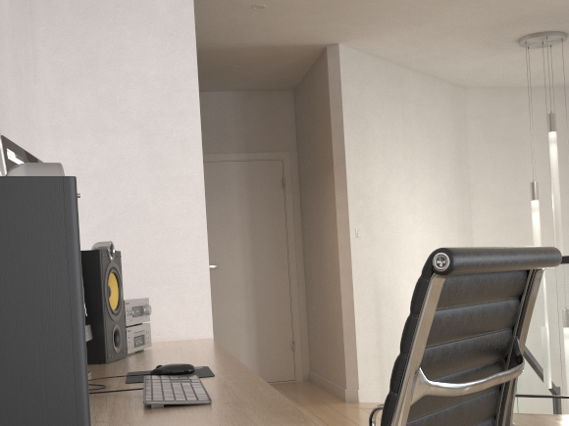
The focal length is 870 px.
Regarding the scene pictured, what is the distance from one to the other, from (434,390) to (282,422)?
231 mm

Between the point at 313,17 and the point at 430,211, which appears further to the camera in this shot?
the point at 430,211

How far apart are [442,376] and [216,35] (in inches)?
205

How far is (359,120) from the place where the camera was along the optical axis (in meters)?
6.77

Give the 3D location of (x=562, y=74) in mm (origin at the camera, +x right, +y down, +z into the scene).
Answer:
(2582, -1281, 8071)

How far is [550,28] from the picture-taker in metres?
6.49

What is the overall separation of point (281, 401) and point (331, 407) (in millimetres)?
4872

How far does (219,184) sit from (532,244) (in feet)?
10.2

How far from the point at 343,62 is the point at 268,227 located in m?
1.97

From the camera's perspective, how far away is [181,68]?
340cm

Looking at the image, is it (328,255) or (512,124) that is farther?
(512,124)

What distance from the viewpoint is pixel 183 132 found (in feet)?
11.1

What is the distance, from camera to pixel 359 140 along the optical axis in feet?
22.1

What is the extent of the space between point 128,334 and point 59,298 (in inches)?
74.8

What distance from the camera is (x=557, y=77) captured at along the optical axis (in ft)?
26.8

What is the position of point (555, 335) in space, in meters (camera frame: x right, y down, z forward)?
(1.72, 0.77, 5.39)

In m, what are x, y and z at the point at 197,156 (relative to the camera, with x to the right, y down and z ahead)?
(-0.33, -0.22, 3.38)

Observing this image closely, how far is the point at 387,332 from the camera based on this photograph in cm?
684

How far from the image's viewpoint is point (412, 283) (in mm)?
7251

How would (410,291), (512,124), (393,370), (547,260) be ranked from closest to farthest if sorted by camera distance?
(393,370)
(547,260)
(410,291)
(512,124)

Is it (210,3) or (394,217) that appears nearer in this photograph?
(210,3)

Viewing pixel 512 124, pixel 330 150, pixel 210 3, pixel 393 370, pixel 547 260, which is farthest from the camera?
pixel 512 124

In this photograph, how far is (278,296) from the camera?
26.2 ft
